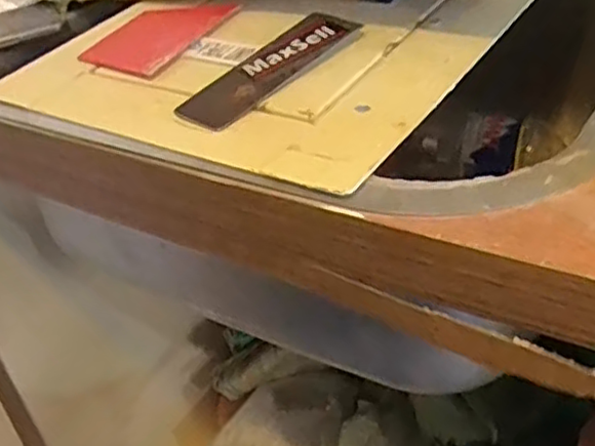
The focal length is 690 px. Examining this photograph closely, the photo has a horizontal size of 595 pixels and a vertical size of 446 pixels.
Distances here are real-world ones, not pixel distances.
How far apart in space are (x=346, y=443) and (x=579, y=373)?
473 mm

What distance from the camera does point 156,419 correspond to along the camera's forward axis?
951 millimetres

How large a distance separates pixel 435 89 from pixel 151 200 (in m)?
0.173

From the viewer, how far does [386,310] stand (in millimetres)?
329

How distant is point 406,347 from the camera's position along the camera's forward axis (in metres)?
0.401

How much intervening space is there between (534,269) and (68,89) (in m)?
0.326

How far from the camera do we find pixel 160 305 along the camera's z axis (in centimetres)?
93.8

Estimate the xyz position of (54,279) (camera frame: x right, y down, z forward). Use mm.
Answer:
(-273, 63, 763)

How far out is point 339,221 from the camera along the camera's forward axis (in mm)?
325

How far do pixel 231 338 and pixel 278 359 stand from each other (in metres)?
0.072

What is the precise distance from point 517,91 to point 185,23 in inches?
12.64

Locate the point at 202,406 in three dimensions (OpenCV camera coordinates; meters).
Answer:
(-0.148, 0.286, 1.062)

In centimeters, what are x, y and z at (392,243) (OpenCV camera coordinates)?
(4.3, 0.9, 31.2)

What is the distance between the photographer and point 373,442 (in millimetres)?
718

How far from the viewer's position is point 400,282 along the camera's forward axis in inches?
12.57

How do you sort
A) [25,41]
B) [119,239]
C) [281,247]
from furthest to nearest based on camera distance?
1. [25,41]
2. [119,239]
3. [281,247]

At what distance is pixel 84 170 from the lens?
0.423 metres

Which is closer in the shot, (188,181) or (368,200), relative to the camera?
(368,200)

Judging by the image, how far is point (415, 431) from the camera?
0.768 metres

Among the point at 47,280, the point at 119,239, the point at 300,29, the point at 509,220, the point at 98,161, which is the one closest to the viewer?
the point at 509,220

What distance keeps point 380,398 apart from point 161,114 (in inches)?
20.20

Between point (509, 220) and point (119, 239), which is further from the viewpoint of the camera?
point (119, 239)

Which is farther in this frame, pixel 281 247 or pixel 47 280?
pixel 47 280
